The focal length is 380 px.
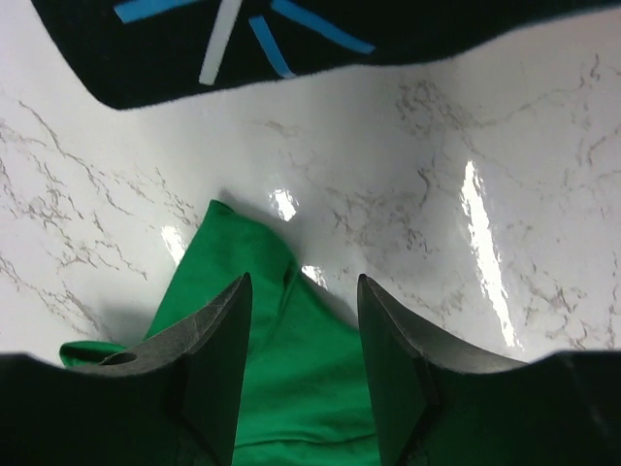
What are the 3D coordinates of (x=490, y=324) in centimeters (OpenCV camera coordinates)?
(7.3, 3.7, 15.2)

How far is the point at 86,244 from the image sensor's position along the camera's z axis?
0.626ft

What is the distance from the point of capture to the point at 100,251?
190 millimetres

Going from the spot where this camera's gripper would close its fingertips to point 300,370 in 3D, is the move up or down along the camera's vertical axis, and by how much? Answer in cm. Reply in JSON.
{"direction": "down", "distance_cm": 4.3}

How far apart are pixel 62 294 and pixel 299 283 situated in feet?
0.457

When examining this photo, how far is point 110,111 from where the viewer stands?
0.531 feet

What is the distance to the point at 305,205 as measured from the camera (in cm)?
15.4

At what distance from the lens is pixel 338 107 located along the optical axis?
13.8 centimetres

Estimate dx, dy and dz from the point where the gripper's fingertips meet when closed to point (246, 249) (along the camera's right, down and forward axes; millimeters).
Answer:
(-24, -14, 13)

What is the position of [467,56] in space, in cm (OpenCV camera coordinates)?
(5.2, -5.8, 12.3)

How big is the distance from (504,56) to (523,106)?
17 millimetres

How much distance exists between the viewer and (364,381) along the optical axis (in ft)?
0.560

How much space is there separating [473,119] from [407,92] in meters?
0.025

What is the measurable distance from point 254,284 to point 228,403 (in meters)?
0.066

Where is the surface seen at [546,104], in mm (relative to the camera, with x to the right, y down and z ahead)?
(77, -42, 122)

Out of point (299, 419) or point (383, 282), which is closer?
point (383, 282)

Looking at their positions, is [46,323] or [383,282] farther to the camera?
[46,323]

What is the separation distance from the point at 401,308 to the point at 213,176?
0.313ft

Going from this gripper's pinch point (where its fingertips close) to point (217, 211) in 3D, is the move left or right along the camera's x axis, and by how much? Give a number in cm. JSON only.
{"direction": "left", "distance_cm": 3.7}

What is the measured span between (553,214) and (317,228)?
8.6 cm

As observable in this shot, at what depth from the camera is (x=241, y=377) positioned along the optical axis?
0.399 feet

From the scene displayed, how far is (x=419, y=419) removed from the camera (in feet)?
0.221

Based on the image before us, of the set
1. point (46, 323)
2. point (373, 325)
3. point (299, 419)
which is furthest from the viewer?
point (46, 323)

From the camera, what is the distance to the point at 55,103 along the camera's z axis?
0.167m

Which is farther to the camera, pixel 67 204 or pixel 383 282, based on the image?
pixel 67 204

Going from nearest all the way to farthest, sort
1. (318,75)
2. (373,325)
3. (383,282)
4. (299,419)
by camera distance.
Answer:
1. (373,325)
2. (318,75)
3. (383,282)
4. (299,419)

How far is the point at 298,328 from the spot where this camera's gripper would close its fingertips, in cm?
3.2
